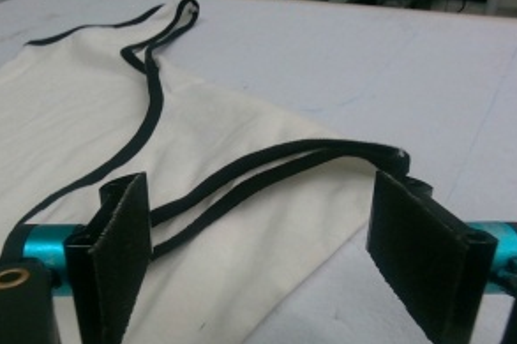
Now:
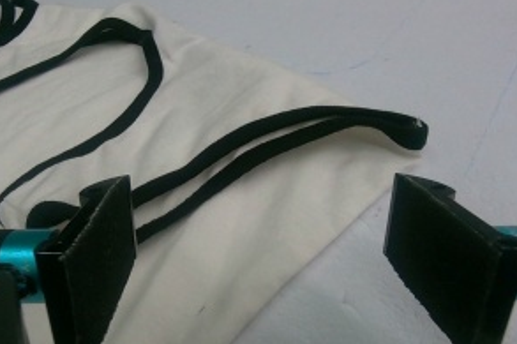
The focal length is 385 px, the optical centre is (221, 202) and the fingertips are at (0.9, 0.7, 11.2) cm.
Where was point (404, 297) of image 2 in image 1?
[391, 312]
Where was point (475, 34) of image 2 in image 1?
[454, 73]
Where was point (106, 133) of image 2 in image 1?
[114, 161]
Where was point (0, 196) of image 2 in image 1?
[18, 223]
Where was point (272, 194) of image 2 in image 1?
[268, 220]
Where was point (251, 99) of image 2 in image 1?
[247, 134]
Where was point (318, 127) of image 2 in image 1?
[309, 158]
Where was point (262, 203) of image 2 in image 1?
[258, 229]
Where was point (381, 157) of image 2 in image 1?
[367, 185]
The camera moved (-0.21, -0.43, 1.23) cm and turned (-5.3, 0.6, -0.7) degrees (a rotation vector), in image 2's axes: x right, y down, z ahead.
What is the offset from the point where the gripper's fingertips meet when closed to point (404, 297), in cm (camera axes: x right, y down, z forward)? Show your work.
Match in image 1: (391, 312)
Lens distortion: small
Corrected for the turn = (391, 312) rotated by (5.3, -0.6, 0.7) degrees = (381, 276)
Shift in x = 381 - 404 = -23 px
Pixels from centre = 381 - 221 = 160 px
Depth = (focal length * move right - pixels from centre * move ahead) / shift = (385 * (-0.21) - 160 * 1.23) / (-23) = (-80.85 - 196.8) / (-23) = -277.65 / (-23) = 12.1 cm
Right of the camera = (x - centre x) * depth / focal length = (404 - 221) * 12.1 / 385 = 5.8 cm
Down from the camera = (y - centre y) * depth / focal length = (297 - 202) * 12.1 / 385 = 3.0 cm
Offset = (right, down, depth) - fingertips = (5.8, 3.0, 12.1) - (0.9, 0.7, 11.2) = (4.9, 2.3, 0.9) cm
Is that point where the fingertips would close? no
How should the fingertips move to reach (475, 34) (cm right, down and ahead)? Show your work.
Match in image 1: (454, 73)
Lens distortion: small
Corrected for the turn = (454, 73) rotated by (5.3, -0.6, 0.7) degrees = (459, 36)
Shift in x = 459 - 475 = -16 px
Pixels from centre = 459 - 221 = 238 px
Depth = (focal length * move right - pixels from centre * move ahead) / shift = (385 * (-0.21) - 238 * 1.23) / (-16) = (-80.85 - 292.74) / (-16) = -373.59 / (-16) = 23.3 cm
Right of the camera: about 15.5 cm
Down from the camera: about -10.3 cm
Offset = (right, down, depth) - fingertips = (15.5, -10.3, 23.3) - (0.9, 0.7, 11.2) = (14.6, -11.0, 12.1) cm
Is that point where the fingertips would close? no
